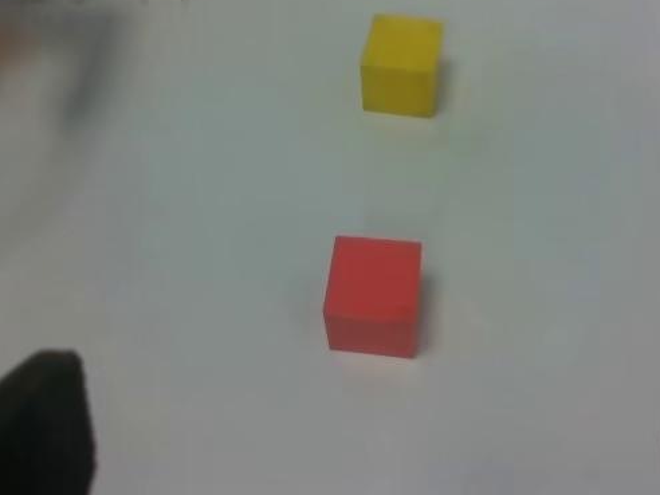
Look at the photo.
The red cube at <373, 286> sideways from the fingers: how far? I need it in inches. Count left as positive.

-0.4

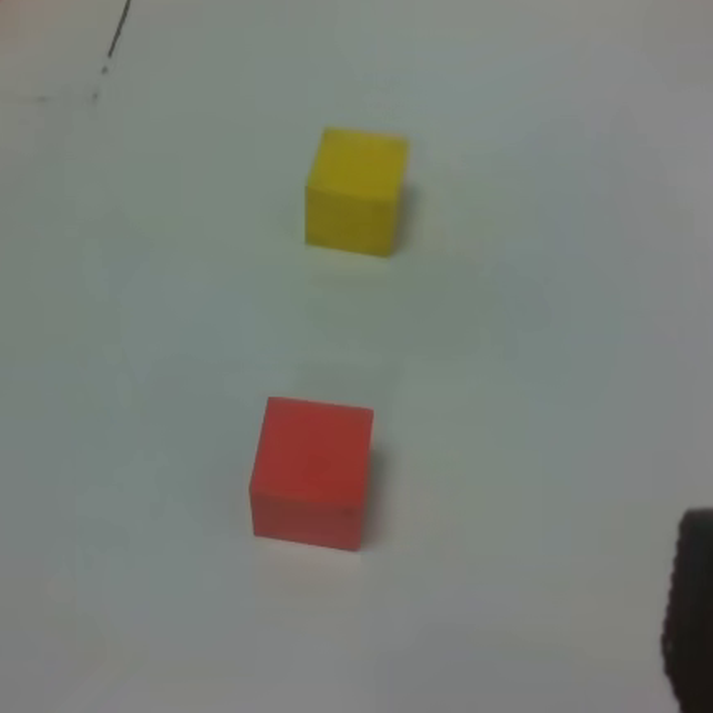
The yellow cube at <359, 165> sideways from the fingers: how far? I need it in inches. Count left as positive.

-1.8

